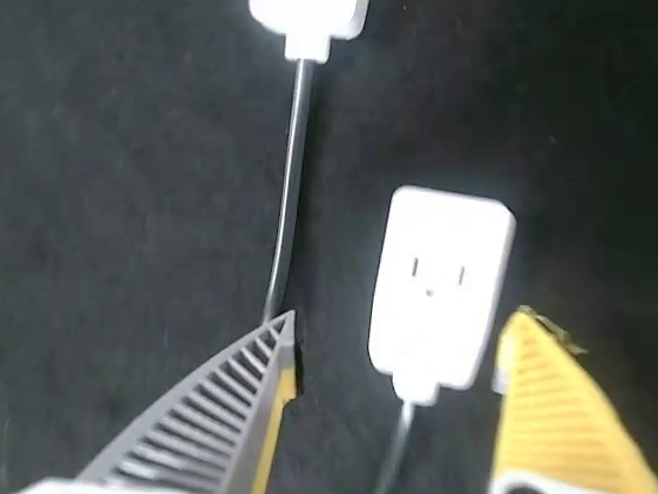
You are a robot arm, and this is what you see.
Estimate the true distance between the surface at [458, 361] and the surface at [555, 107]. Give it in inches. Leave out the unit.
2.8
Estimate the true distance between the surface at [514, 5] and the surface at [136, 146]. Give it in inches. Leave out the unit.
4.6
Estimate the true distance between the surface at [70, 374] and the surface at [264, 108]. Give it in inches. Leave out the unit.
4.5
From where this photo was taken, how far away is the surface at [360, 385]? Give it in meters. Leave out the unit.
0.163
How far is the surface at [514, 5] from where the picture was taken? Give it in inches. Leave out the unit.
5.4
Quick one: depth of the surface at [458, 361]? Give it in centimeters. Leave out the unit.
13.1
